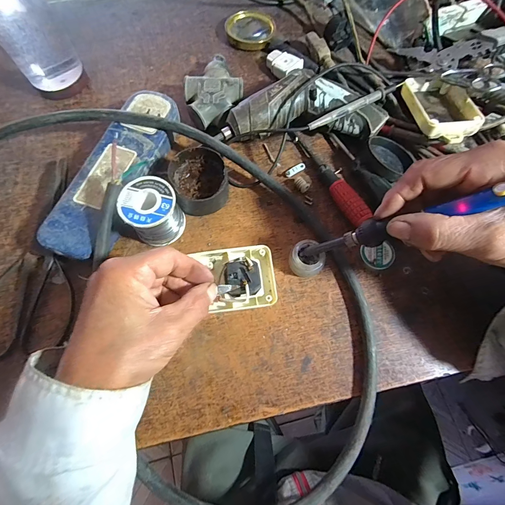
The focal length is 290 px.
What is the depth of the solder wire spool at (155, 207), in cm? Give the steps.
Endpoints: (152, 175), (152, 246)
Physical size ≈ 7.0 cm
Apparent size = 246 - 175 = 71 px
Depth = focal length * physical size / apparent size = 290 * 7.0 / 71 = 28.6 cm
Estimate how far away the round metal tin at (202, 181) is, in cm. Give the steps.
Endpoints: (199, 146), (199, 216)
Physical size ≈ 7.4 cm
Apparent size = 216 - 146 = 70 px
Depth = focal length * physical size / apparent size = 290 * 7.4 / 70 = 30.7 cm
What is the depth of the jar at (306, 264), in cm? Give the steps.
Endpoints: (307, 239), (307, 277)
Physical size ≈ 3.8 cm
Apparent size = 277 - 239 = 38 px
Depth = focal length * physical size / apparent size = 290 * 3.8 / 38 = 29.0 cm
